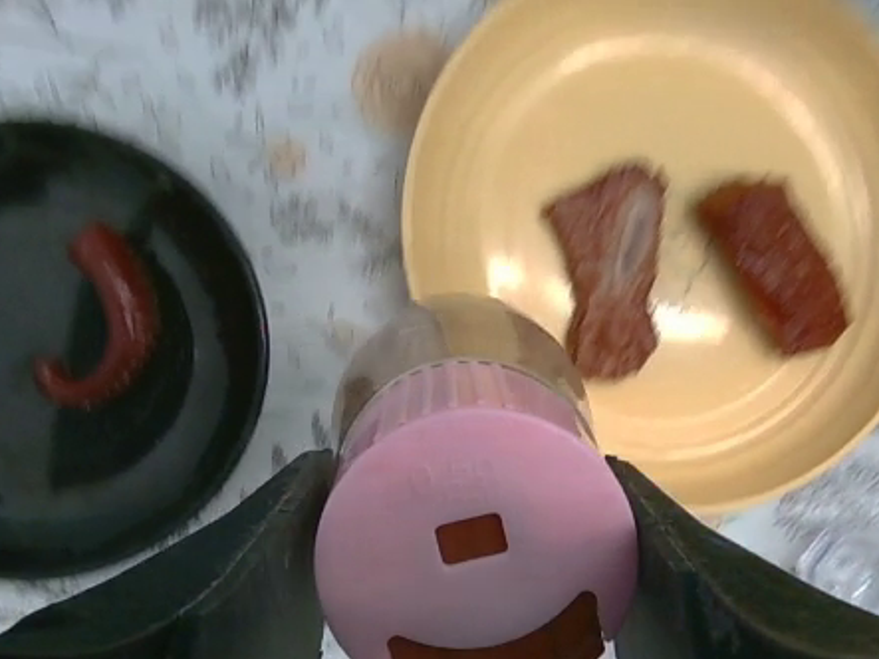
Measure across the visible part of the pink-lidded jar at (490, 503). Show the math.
Real size ≈ 4.4 cm
Endpoints: (328, 503), (627, 503)
Size in pixels = 627 - 328 = 299 px
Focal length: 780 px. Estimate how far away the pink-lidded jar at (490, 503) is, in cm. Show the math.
Distance = focal length × real size / size in pixels = 780 × 4.4 / 299 = 11.5 cm
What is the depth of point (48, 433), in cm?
26.1
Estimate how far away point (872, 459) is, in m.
0.312
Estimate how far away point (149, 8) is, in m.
0.268
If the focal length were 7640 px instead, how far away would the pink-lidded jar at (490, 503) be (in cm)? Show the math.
Distance = focal length × real size / size in pixels = 7640 × 4.4 / 299 = 112.4 cm
